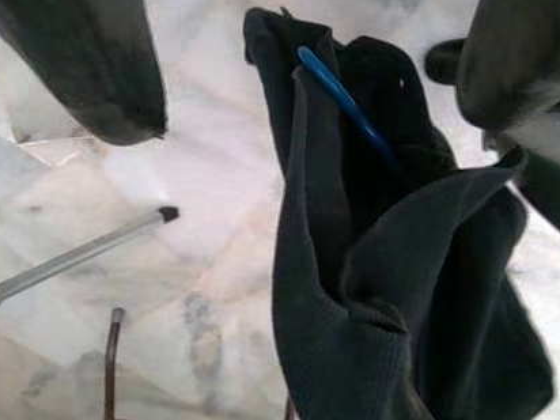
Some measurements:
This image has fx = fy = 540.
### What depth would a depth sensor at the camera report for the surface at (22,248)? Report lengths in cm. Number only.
104.5

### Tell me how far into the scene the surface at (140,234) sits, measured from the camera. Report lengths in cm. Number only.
93.6

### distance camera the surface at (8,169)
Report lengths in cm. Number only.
95.1

